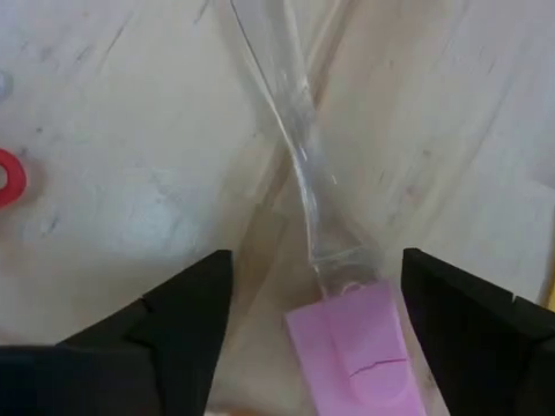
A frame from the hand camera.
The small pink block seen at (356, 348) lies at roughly 4.5 in from the camera.
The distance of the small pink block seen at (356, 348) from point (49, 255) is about 3.7 in.
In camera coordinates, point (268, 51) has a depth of 4.6 in.
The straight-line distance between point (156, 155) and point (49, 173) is 1.2 in.
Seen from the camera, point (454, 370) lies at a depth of 3.1 in.
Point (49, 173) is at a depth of 4.3 in.
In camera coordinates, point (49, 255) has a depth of 4.3 in.
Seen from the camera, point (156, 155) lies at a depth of 4.4 in.
